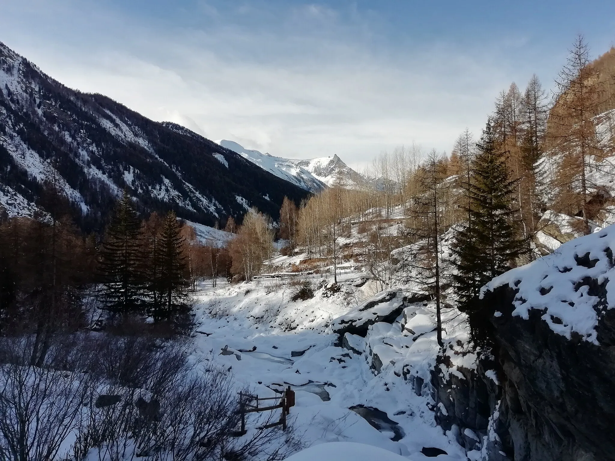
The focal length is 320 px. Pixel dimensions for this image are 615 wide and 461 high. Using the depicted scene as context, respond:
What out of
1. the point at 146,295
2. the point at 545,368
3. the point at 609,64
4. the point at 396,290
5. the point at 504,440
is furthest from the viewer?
the point at 609,64

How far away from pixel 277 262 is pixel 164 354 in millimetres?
47711

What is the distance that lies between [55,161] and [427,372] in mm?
32829

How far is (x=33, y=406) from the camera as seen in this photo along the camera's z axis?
21.4 feet

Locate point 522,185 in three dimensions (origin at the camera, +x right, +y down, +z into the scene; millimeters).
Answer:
(16422, -3422, 24109)

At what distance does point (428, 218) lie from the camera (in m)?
16.6

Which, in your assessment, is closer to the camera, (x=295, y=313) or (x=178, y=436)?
(x=178, y=436)

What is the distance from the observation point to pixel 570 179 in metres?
14.3

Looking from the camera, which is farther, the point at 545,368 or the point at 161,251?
the point at 161,251

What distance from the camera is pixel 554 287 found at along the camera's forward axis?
24.3 ft

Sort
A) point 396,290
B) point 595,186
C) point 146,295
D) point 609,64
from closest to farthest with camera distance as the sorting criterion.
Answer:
point 595,186
point 396,290
point 146,295
point 609,64

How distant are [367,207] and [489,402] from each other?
53687 mm

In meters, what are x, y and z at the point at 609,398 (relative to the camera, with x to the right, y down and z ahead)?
(5.62, 3.13, 5.88)

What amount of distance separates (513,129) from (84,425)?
43.8 meters

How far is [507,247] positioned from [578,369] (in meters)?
7.12

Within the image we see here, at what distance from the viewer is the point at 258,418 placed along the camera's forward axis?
11.3 m

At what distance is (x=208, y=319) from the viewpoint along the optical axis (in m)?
36.5

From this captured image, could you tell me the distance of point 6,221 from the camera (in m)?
38.7

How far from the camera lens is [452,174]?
152 ft

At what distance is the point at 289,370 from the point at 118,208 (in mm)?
22942

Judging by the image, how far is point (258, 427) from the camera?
972 centimetres

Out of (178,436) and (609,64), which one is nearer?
(178,436)

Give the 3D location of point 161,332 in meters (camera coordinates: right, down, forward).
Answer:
(-10.31, 7.25, 22.38)
